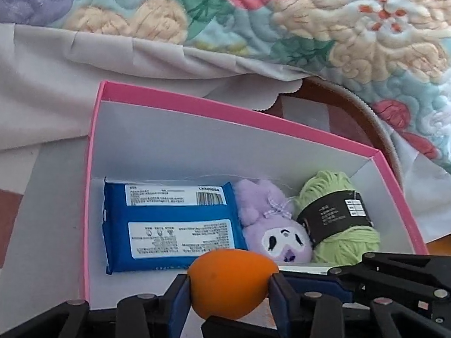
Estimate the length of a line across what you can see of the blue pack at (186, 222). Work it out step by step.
Actual size ~ 11.7 cm
Edges: (102, 228), (238, 219)
Size in pixels = sqrt((238 - 102)**2 + (228 - 219)**2) = 136 px
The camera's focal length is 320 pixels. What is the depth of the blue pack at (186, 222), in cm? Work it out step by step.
Distance = focal length * actual size / size in pixels = 320 * 11.7 / 136 = 27.5 cm
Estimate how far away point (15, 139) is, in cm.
23.1
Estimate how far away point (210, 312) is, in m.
0.146
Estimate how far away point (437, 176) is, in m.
0.338
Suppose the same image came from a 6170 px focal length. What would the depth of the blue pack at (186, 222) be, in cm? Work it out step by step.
Distance = focal length * actual size / size in pixels = 6170 * 11.7 / 136 = 530.8 cm
